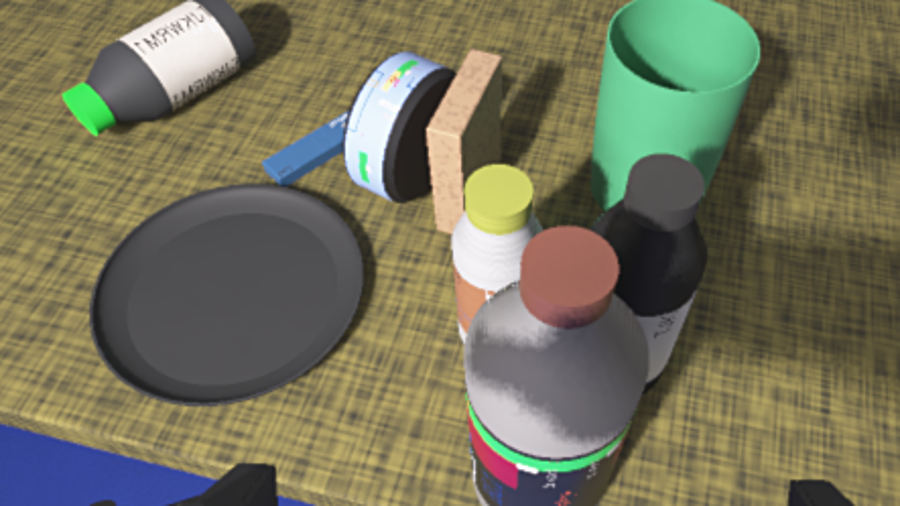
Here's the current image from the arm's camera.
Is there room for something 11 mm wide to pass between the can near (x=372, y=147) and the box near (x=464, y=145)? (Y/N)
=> N.
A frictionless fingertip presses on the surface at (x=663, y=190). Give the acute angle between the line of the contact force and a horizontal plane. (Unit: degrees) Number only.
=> 90
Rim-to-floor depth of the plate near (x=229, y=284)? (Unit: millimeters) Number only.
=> 9
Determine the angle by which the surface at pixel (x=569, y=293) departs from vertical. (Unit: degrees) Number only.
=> 90
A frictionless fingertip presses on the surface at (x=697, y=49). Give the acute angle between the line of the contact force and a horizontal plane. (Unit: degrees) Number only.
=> 1
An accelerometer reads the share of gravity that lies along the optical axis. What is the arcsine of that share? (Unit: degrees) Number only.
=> 54
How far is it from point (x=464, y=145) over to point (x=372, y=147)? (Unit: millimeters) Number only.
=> 53
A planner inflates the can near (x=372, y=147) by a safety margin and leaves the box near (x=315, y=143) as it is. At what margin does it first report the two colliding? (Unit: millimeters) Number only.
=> 25
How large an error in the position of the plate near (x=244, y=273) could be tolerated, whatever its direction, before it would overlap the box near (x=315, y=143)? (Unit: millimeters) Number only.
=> 7
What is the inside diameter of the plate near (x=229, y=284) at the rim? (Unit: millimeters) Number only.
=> 145
